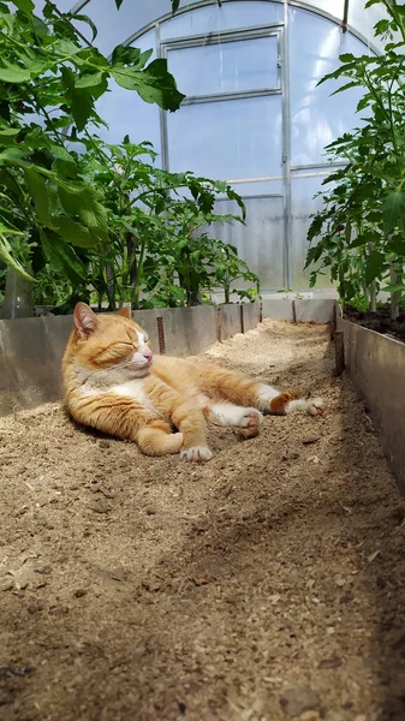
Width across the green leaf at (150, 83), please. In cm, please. 6.6 centimetres
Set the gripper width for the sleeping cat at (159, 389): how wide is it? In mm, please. 186 millimetres
